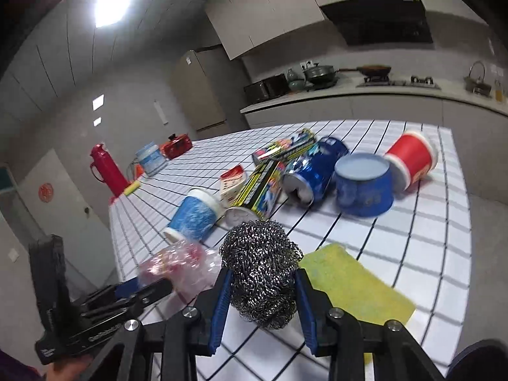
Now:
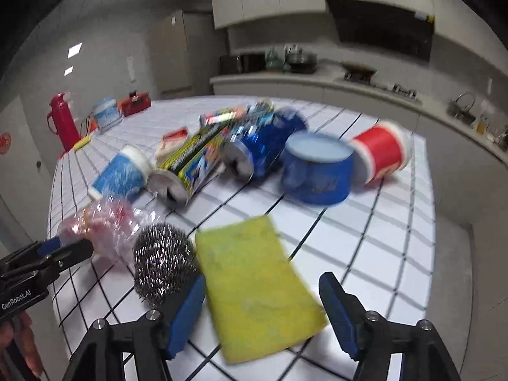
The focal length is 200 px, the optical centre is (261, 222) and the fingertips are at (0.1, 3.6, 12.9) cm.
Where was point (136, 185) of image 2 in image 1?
[209, 222]
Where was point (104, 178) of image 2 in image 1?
[179, 219]
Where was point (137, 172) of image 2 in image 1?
[210, 211]
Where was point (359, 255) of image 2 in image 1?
[408, 251]
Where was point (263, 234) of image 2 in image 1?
[339, 255]
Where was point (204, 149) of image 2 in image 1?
[267, 184]
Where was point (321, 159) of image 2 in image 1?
[366, 177]
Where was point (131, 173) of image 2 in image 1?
[205, 212]
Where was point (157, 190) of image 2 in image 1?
[233, 225]
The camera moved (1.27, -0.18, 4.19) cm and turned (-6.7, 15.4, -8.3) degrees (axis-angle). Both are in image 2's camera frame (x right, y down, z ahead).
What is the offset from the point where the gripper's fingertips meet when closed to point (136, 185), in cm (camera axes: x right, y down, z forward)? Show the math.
Same point in image 1: (209, 222)
Lens distortion: too large to triangulate
Depth: about 21.2 cm
Right of the camera: about -15.8 cm
Down from the camera: about -4.6 cm
From the fingertips = (right, down, depth) - fingertips = (-15.8, -4.6, 21.2) - (0.1, 3.6, 12.9) = (-15.9, -8.2, 8.3) cm
Would closing now pinch that exact spot? no
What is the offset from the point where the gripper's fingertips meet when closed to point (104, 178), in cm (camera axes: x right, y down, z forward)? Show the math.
Same point in image 1: (179, 219)
Lens distortion: too large to triangulate
Depth: about 18.4 cm
Right of the camera: about -19.2 cm
Down from the camera: about -5.4 cm
From the fingertips = (right, down, depth) - fingertips = (-19.2, -5.4, 18.4) - (0.1, 3.6, 12.9) = (-19.3, -9.0, 5.5) cm
Would closing now pinch that exact spot? no
